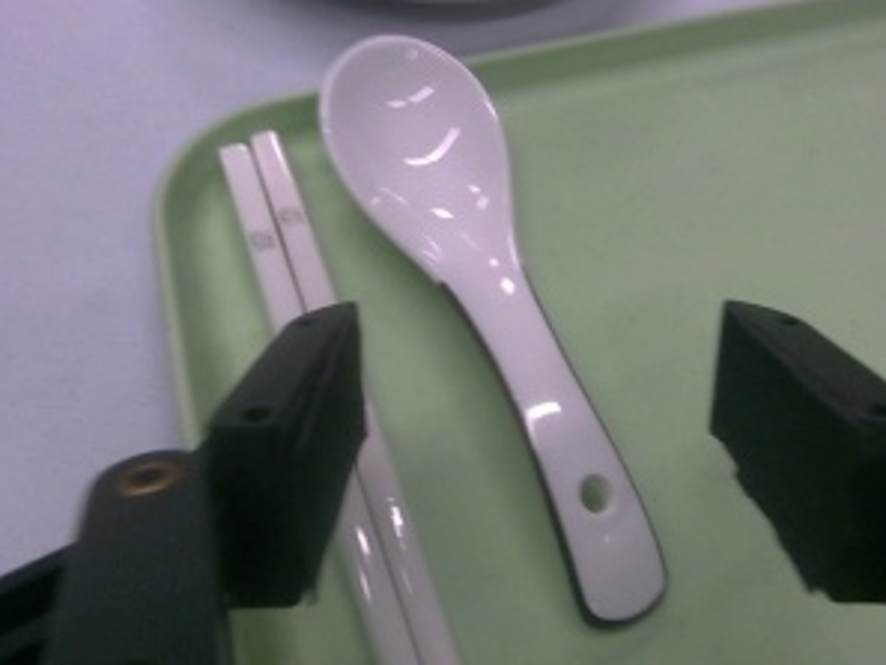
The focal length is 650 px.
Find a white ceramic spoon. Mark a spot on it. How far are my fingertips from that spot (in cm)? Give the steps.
Where the fingertips would meet: at (533, 350), depth ≈ 11.4 cm
White ceramic spoon: at (472, 249), depth ≈ 14.4 cm
Ahead = object depth - fingertip depth = 14.4 - 11.4 = 3.0 cm
Right of the fingertips ≈ -1.1 cm
Down from the fingertips ≈ -2.0 cm
Straight-line distance = sqrt(ahead^2 + right^2 + down^2) = sqrt(3.0^2 + (-1.1)^2 + (-2.0)^2) = 3.8 cm
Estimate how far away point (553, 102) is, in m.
0.182
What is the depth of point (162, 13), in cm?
19.7
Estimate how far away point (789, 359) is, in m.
0.081
